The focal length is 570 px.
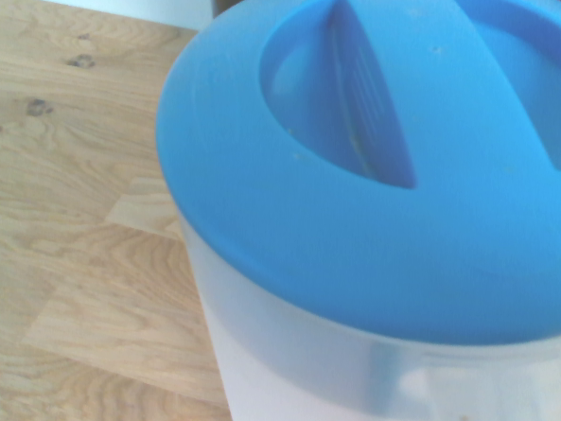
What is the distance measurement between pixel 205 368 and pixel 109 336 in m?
0.063

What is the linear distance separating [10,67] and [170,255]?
253 mm

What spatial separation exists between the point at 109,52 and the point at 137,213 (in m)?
0.189

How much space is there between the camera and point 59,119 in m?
0.465

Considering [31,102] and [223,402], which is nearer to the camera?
[223,402]

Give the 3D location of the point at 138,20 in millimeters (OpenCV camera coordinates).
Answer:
(-134, -180, 548)

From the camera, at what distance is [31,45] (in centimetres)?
52.4

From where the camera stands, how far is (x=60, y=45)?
0.525 meters

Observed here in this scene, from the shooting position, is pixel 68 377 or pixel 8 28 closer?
pixel 68 377

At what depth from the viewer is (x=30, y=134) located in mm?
455

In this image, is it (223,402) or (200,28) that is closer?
(223,402)

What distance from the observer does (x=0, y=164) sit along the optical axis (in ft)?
1.431

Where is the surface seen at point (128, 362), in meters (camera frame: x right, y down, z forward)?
(-0.089, 0.089, 0.339)

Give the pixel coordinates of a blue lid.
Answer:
[365,171]

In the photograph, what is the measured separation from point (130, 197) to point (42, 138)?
9.7 cm

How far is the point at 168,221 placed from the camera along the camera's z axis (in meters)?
0.403

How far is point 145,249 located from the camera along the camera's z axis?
1.274 feet

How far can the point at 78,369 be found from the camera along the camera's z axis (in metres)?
0.337
